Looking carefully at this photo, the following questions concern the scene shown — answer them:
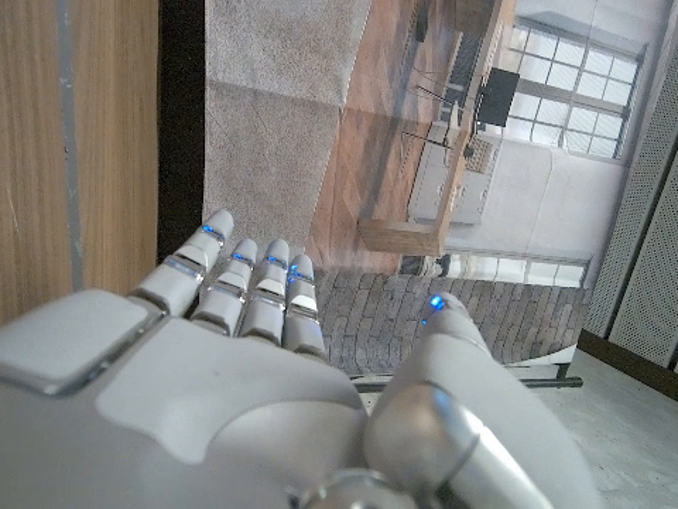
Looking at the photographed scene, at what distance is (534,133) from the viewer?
578 mm

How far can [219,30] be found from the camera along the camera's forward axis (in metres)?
0.406

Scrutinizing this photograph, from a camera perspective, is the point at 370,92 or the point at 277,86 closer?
the point at 277,86

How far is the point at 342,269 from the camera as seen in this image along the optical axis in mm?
543

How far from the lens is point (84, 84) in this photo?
241 mm

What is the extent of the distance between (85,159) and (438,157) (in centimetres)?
48.1

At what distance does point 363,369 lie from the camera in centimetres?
58.9

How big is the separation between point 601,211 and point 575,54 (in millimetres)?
280

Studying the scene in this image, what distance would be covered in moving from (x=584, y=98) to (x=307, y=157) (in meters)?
0.502

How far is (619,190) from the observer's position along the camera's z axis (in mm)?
661

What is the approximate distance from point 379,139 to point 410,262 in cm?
20.6

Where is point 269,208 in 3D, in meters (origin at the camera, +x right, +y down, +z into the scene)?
(-0.110, -0.066, 0.481)

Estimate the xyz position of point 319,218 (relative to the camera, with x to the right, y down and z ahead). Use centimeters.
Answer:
(-3.3, -5.4, 50.8)

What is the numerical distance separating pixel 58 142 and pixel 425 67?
47.5 cm

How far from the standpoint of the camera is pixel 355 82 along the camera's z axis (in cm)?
47.1

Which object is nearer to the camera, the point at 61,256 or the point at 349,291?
the point at 61,256

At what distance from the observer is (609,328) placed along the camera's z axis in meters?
1.307

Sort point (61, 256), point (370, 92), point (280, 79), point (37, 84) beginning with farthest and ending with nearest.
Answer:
1. point (370, 92)
2. point (280, 79)
3. point (61, 256)
4. point (37, 84)

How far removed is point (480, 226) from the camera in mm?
596

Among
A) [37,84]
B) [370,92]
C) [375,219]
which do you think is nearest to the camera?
[37,84]

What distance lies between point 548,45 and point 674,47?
0.869 feet

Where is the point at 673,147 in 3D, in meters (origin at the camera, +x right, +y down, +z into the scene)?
(1.143, -0.337, 1.172)

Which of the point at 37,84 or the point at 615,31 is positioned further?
the point at 615,31
